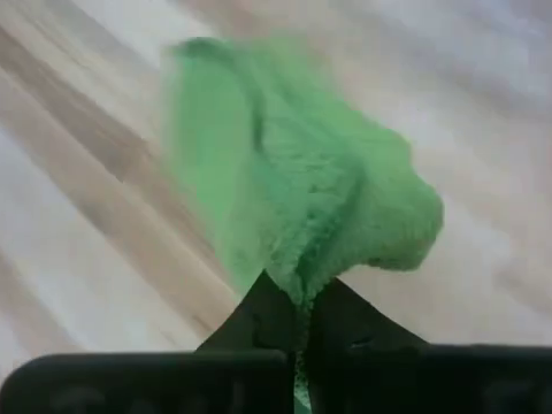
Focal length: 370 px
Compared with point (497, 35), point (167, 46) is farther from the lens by 2.4 inches.
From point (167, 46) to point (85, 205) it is 5.6 inches.
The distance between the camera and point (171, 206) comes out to 10.7 inches.
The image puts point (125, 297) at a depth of 11.1 inches.
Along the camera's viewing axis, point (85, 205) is 11.6 inches out.
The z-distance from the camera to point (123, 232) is 11.2 inches.
